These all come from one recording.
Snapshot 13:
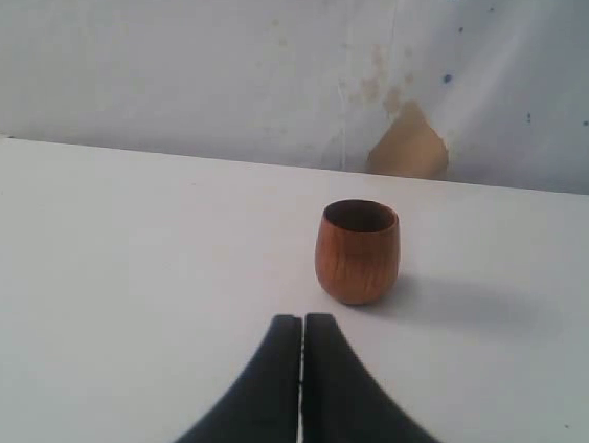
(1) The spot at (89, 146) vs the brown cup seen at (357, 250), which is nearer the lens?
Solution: the brown cup seen at (357, 250)
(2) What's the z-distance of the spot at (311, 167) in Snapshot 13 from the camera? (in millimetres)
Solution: around 784 millimeters
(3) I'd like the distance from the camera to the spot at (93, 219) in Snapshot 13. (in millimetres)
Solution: around 592 millimeters
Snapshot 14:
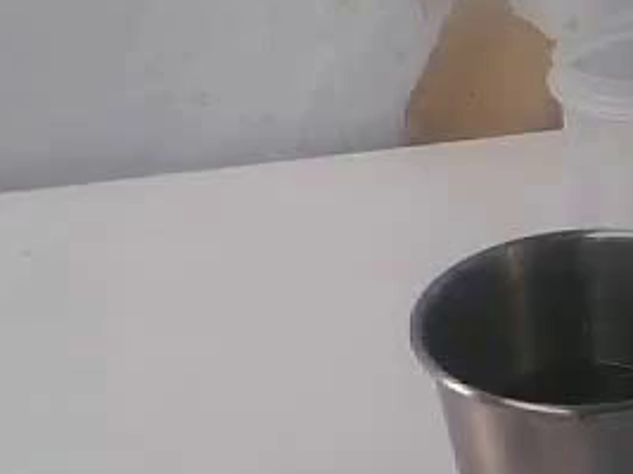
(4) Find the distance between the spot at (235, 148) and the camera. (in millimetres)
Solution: around 780 millimeters
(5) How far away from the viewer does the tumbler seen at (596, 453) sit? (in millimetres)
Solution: around 266 millimeters
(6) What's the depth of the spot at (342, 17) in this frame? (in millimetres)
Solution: around 727 millimeters
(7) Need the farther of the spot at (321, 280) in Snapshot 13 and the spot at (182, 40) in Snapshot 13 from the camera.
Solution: the spot at (182, 40) in Snapshot 13
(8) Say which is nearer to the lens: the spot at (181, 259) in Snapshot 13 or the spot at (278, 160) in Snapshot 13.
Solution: the spot at (181, 259) in Snapshot 13
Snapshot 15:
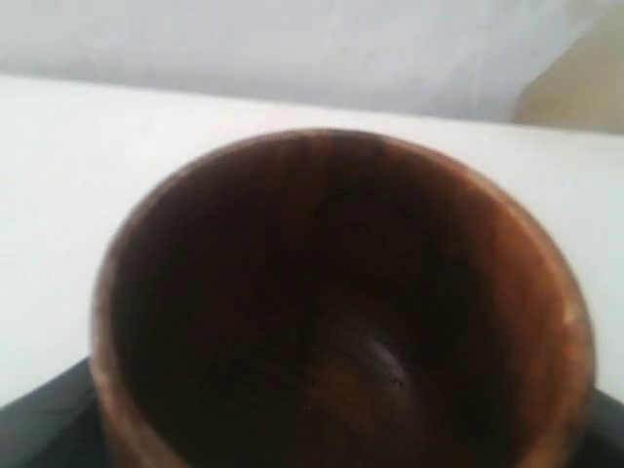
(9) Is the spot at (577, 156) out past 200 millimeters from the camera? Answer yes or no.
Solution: yes
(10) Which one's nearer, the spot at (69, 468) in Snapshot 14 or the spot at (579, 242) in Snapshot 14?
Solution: the spot at (579, 242) in Snapshot 14
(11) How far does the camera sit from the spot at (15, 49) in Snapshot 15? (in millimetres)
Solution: around 522 millimeters
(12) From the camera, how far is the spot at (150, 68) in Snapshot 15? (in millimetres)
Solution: around 493 millimeters
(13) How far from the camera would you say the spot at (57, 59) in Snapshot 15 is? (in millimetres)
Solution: around 518 millimeters
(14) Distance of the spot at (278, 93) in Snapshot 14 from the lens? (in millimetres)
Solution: around 757 millimeters
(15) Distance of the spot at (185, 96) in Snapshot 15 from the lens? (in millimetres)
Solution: around 509 millimeters
